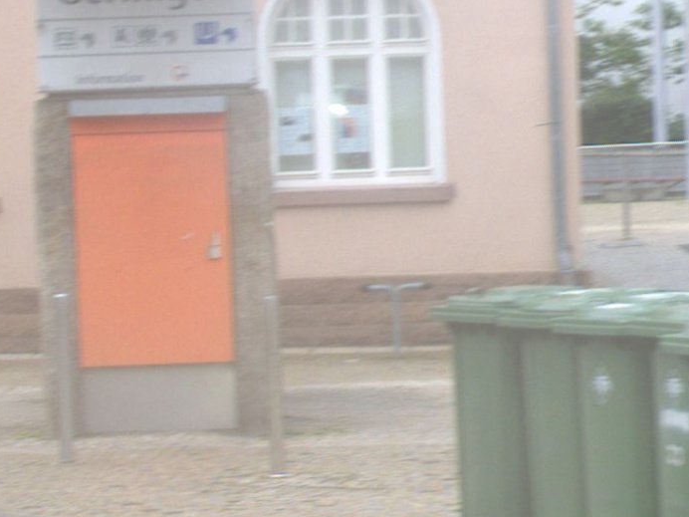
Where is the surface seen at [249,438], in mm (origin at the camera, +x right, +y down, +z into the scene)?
(-558, 1056, 20196)

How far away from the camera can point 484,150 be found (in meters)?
30.3

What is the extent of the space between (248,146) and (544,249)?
10.5 m

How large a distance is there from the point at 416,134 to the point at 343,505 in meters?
14.2

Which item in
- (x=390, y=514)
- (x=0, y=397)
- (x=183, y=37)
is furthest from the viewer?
(x=0, y=397)

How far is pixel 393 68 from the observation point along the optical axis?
1210 inches

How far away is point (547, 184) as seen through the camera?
30.3 metres

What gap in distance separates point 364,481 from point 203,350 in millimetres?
2808

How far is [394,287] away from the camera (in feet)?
99.3

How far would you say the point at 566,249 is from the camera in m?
30.3

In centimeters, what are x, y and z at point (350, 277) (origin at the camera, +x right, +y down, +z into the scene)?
(6, 16, 3037)

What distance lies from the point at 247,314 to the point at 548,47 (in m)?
10.6

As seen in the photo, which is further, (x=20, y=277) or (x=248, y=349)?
(x=20, y=277)

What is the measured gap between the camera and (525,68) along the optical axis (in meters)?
30.2

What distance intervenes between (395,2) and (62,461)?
38.0 feet

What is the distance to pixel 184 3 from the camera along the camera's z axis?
20020 mm

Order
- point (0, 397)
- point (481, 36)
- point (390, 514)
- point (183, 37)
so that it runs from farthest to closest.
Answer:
point (481, 36) > point (0, 397) > point (183, 37) > point (390, 514)

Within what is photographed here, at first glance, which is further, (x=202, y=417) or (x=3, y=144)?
(x=3, y=144)

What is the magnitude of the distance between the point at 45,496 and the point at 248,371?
324 cm

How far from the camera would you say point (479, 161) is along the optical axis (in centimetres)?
3031

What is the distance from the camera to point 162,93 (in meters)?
20.1

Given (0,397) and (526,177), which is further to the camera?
(526,177)

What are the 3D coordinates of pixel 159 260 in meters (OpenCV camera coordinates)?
(-1.08, 0.01, 20.11)
